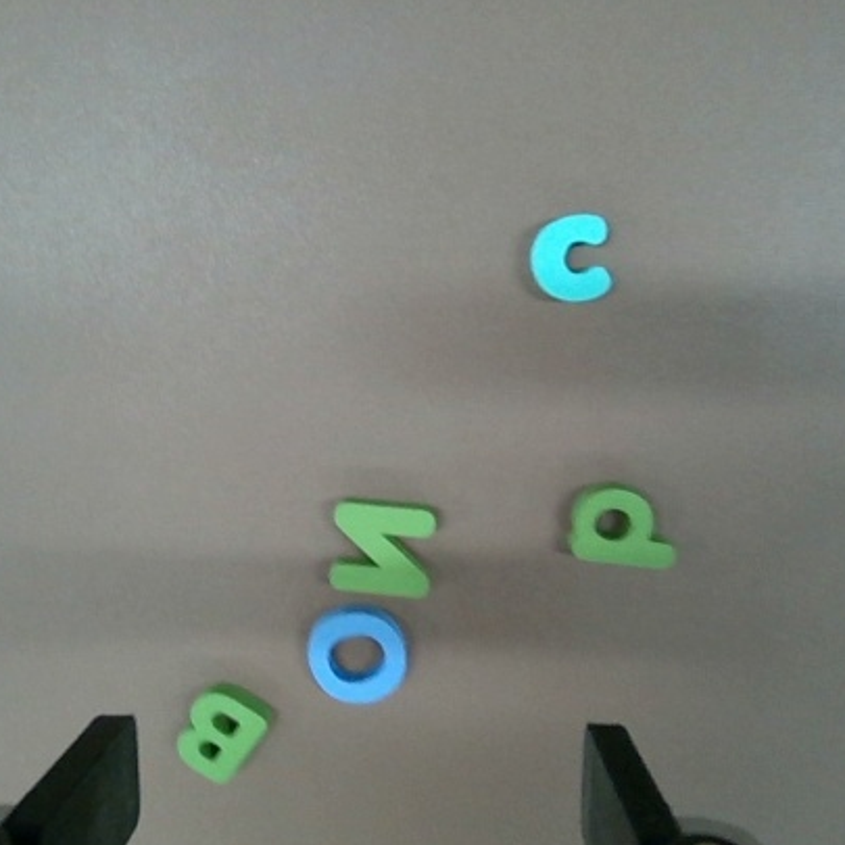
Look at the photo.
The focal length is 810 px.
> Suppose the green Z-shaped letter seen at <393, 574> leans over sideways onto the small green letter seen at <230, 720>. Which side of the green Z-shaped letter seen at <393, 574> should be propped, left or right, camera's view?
Left
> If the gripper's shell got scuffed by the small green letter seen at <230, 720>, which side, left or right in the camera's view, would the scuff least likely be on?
Right
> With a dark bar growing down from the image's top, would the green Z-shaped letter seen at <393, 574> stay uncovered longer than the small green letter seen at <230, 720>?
No
